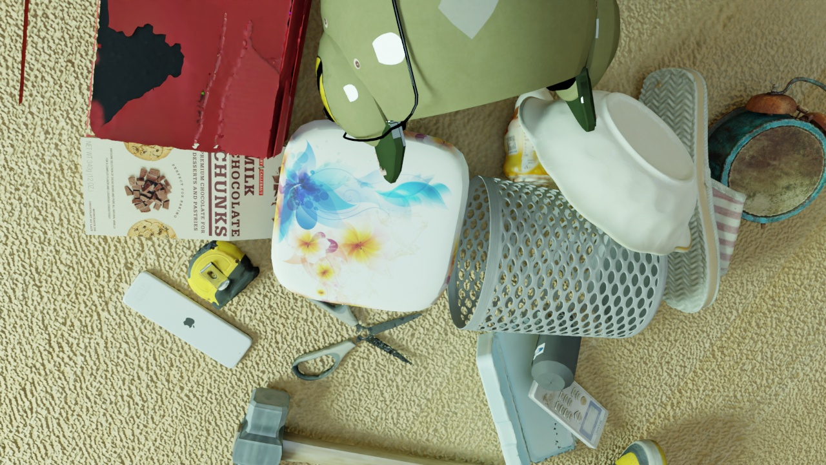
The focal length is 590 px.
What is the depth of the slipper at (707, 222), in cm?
63.7
